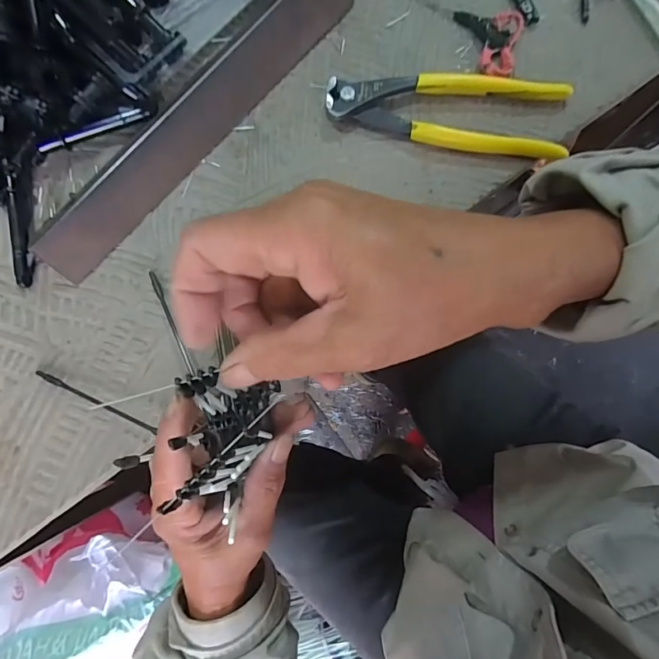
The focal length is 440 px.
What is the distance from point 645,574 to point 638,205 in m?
0.17

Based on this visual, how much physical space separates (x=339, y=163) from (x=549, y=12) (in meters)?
0.19

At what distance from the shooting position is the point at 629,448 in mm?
443

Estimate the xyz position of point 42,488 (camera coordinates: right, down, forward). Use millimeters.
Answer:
(-186, 102, 286)

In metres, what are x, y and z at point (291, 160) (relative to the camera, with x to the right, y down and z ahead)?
(-0.027, -0.119, 0.311)

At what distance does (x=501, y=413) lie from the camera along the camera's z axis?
458 mm

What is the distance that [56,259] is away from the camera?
0.29 meters

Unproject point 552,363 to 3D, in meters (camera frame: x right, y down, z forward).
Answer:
(0.540, 0.083, 1.068)

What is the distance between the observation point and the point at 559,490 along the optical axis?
1.301 ft

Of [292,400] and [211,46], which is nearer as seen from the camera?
[292,400]

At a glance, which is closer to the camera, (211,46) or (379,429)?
(211,46)

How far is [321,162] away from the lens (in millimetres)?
310

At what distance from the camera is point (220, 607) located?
0.833 ft

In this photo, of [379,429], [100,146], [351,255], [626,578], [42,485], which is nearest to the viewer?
[351,255]

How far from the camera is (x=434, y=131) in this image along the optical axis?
299 mm

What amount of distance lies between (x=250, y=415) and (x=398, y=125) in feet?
0.73

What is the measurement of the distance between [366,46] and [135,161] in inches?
7.28

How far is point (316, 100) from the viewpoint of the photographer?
317 mm

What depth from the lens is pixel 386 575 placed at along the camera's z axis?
0.47m

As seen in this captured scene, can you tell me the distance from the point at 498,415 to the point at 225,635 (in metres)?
0.32

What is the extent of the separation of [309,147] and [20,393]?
0.845ft

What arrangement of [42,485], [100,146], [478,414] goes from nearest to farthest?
1. [42,485]
2. [100,146]
3. [478,414]

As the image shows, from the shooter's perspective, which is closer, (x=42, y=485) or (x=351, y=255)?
(x=351, y=255)
